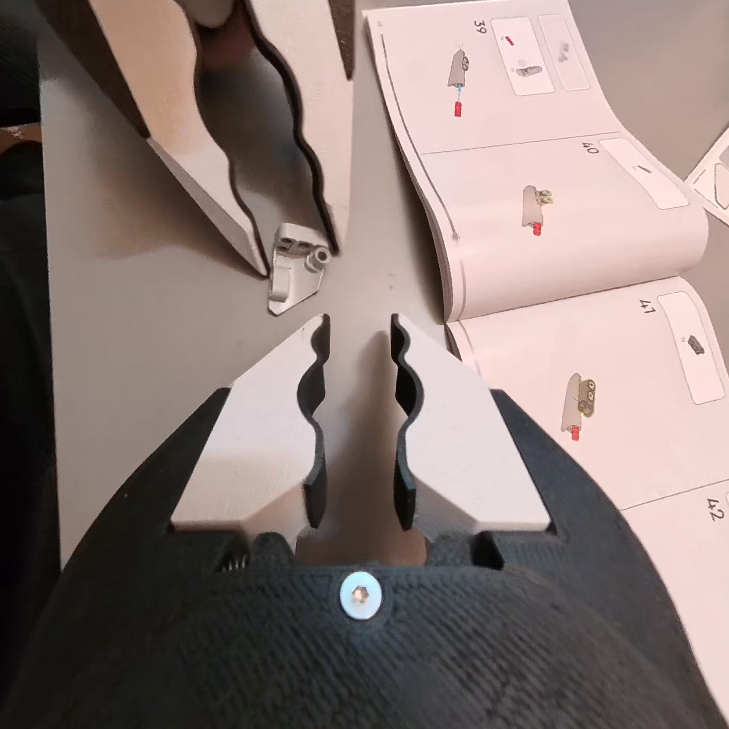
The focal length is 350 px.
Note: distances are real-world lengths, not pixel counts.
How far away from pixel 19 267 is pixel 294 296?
0.149 m

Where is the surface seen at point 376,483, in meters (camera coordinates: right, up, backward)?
(0.005, -0.051, -0.155)

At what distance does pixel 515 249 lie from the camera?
15.4 centimetres

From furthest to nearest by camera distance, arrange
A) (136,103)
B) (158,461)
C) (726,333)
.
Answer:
(726,333) > (136,103) > (158,461)

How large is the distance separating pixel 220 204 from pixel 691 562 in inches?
9.75

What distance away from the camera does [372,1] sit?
0.198 meters

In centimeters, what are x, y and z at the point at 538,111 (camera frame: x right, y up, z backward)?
(9.6, 14.1, -19.1)

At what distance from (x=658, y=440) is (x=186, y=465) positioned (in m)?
0.196

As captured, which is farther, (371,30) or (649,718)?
(371,30)

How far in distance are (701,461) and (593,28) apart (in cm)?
25.3

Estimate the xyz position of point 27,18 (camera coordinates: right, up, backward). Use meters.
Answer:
(-0.206, 0.211, -0.203)

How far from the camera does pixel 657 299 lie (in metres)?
0.175

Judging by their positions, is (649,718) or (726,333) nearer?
(649,718)

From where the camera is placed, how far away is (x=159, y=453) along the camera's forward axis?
76 mm

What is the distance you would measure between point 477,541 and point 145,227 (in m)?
0.187

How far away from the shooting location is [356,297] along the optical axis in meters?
0.168

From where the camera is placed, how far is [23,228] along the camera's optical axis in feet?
0.618

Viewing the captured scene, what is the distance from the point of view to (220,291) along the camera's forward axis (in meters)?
0.163

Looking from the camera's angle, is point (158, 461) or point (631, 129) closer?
point (158, 461)

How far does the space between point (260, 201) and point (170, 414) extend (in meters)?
0.109

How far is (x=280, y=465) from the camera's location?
74mm

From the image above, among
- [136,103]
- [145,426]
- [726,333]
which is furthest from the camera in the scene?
[726,333]

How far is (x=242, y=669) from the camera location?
0.146 feet
